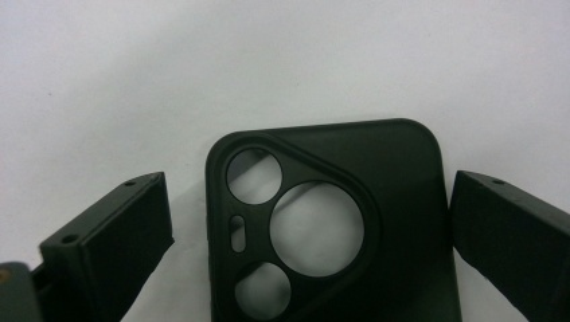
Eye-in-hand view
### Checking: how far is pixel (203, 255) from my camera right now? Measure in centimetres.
About 10.2 centimetres

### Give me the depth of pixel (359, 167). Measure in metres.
About 0.096 metres

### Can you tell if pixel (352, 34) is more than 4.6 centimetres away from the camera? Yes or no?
Yes

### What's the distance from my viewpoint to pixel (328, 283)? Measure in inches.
About 3.6 inches

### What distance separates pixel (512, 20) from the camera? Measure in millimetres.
About 105 millimetres

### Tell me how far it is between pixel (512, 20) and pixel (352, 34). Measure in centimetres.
About 5.8 centimetres

